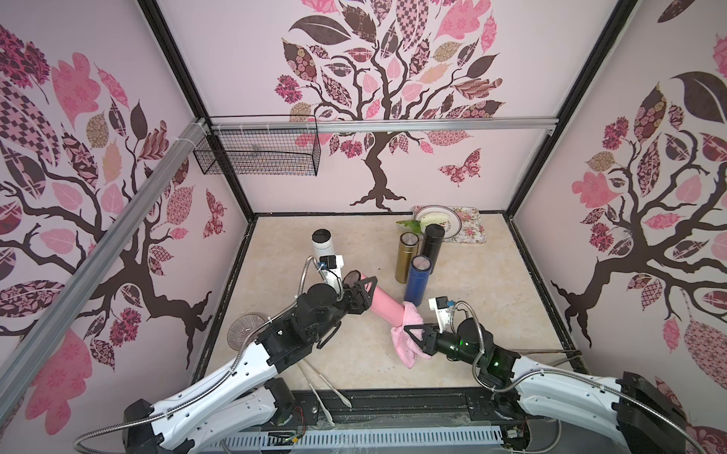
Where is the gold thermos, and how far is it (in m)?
(409, 243), 0.859 m
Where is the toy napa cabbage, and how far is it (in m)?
(427, 218), 1.155 m
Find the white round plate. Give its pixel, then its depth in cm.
(441, 215), 116.8 cm
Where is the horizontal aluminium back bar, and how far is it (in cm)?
(215, 123), 93.1 cm
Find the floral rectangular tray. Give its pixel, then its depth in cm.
(472, 231), 117.5 cm
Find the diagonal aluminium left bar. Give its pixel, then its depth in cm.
(97, 266), 53.3 cm
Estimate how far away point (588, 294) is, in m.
0.87
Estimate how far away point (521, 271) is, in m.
1.04
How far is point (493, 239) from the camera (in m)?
1.14
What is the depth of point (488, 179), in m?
1.18
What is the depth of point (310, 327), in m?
0.52
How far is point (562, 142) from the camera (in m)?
0.96
